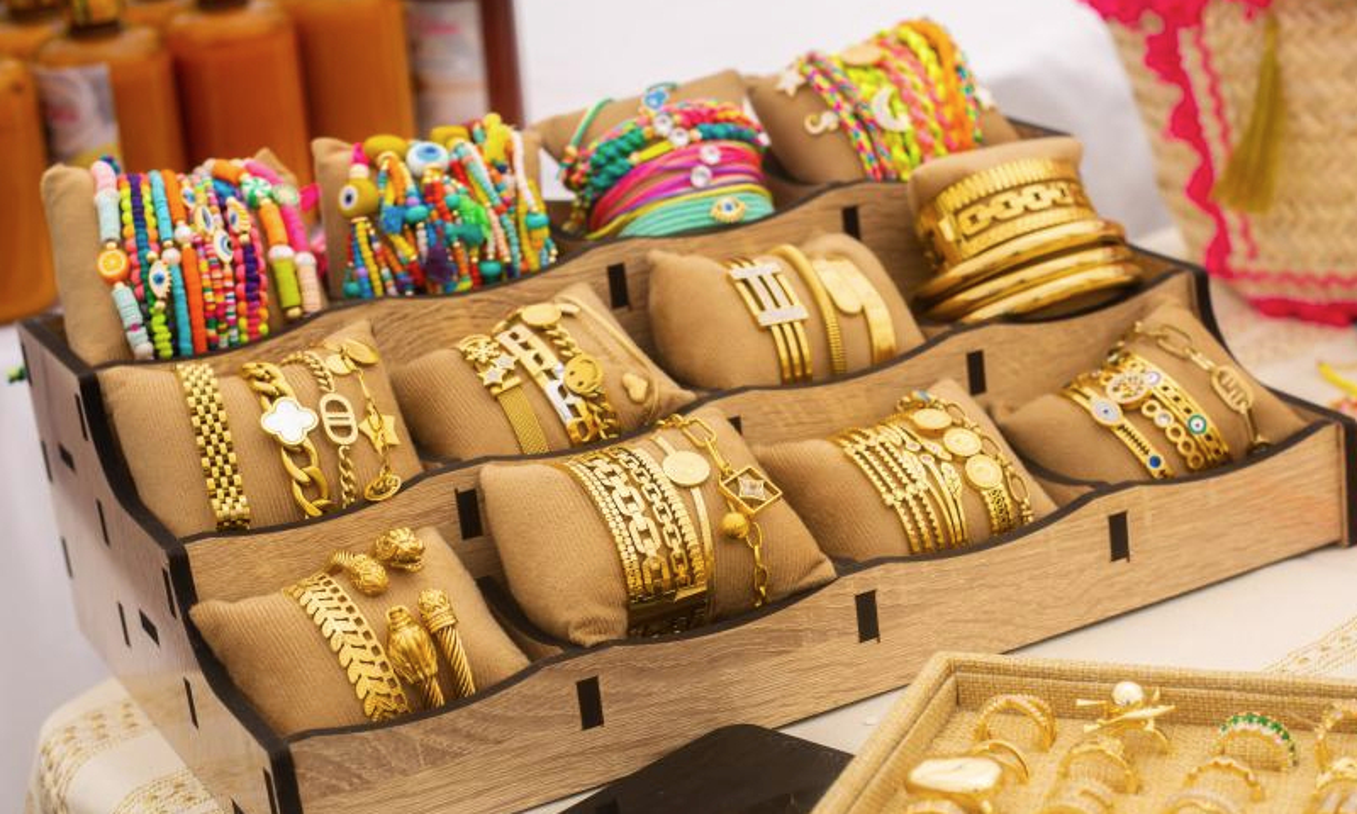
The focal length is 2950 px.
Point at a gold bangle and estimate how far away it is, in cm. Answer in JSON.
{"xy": [1027, 278], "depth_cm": 96.9}
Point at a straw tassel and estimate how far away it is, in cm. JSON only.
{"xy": [1257, 138], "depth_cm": 104.4}
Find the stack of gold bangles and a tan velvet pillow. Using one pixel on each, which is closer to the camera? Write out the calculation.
Stack of gold bangles: at (1018, 243), depth ≈ 96.7 cm
Tan velvet pillow: at (589, 560), depth ≈ 83.3 cm
Compare the depths: 83.3 < 96.7
Answer: tan velvet pillow
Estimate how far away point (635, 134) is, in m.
0.990
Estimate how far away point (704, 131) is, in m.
0.997
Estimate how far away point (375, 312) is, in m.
0.926
